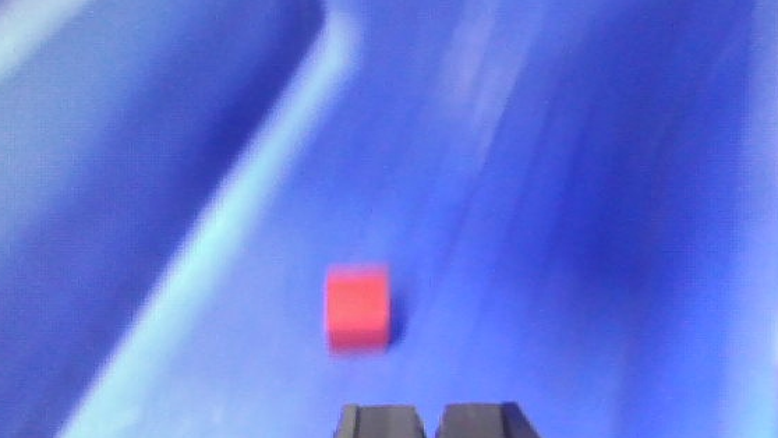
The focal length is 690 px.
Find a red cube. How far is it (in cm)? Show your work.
Position in the image: (359, 290)
Edge pixels: (357, 268), (357, 349)
Apparent size = 349 - 268 = 81 px
Physical size ≈ 4.8 cm
Distance from the camera = focal length × physical size / apparent size = 690 × 4.8 / 81 = 40.9 cm
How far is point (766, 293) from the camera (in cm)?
24.8
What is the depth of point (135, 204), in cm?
41.4
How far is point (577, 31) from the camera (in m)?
0.504
